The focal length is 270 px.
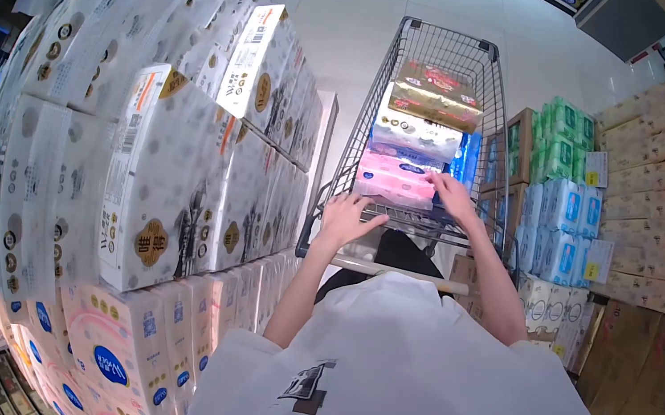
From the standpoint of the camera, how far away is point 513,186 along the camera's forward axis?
99.9 cm

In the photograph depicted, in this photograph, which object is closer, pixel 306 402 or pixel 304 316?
pixel 306 402

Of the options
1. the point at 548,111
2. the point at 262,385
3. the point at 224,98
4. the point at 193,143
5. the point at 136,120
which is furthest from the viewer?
the point at 548,111

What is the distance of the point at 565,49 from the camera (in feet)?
4.46

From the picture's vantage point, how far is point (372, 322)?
38.3 cm

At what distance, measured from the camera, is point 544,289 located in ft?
2.07

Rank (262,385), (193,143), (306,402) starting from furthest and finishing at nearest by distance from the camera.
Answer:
(193,143)
(262,385)
(306,402)

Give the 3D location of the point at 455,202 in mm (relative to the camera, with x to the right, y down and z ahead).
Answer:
(253, -12, 526)

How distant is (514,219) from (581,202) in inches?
13.23

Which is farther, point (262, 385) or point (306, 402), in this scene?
point (262, 385)

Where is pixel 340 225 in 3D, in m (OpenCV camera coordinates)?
(0.015, 0.036, 0.539)

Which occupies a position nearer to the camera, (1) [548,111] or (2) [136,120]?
(2) [136,120]

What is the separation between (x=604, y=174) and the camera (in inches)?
23.81

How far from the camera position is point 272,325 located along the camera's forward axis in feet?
1.40

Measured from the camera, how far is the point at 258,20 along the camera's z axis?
0.58 metres

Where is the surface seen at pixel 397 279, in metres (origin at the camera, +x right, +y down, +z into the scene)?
(0.120, 0.135, 0.490)

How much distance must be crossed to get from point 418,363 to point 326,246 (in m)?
0.29

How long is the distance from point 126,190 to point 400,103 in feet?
2.23

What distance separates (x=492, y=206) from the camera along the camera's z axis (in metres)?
1.22

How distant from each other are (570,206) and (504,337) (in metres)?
0.62

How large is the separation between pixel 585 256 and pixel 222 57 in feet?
4.10

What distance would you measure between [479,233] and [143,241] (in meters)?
0.59

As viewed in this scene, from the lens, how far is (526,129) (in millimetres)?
940
